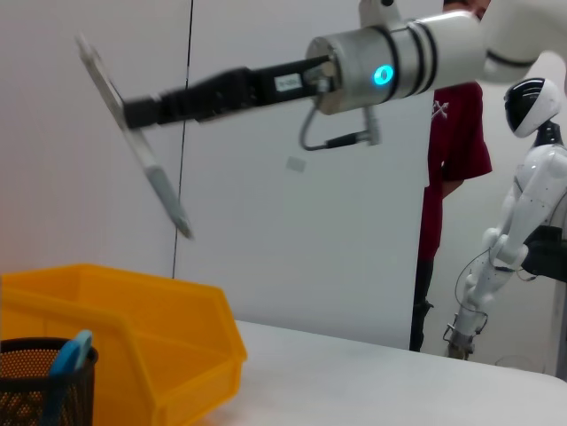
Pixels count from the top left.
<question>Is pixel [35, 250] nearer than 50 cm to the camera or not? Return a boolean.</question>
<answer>False</answer>
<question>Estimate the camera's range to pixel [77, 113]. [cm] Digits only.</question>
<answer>79.4</answer>
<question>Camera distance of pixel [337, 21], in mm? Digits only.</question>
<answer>840</answer>
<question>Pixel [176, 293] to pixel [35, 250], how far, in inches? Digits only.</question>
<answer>13.3</answer>
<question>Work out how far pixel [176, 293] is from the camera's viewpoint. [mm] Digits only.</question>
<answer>542</answer>
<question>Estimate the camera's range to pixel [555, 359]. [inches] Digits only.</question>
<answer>72.8</answer>
